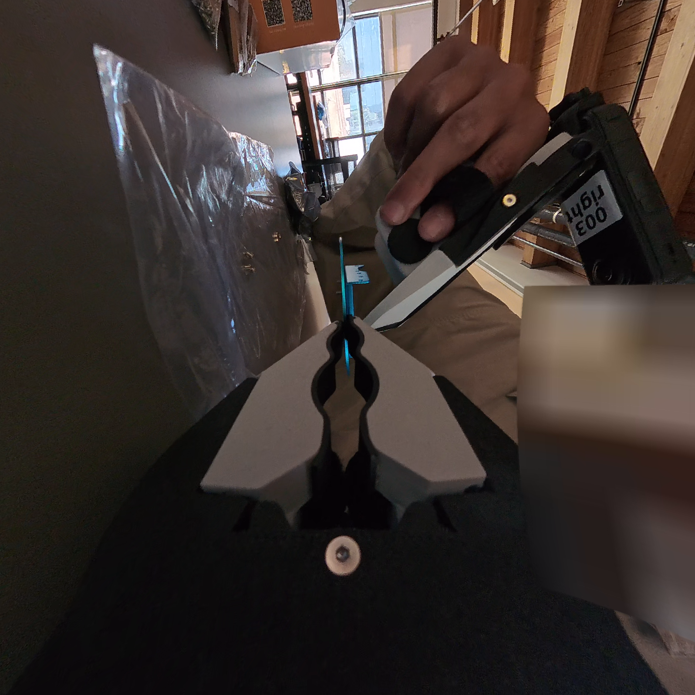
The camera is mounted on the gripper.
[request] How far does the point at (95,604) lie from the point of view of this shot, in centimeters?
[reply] 4.7
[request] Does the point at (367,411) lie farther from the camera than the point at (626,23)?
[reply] No
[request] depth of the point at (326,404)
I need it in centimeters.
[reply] 44.5
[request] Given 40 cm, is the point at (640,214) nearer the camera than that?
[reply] Yes
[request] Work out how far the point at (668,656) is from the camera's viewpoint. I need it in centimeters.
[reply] 18.7
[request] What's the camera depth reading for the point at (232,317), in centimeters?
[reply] 15.1
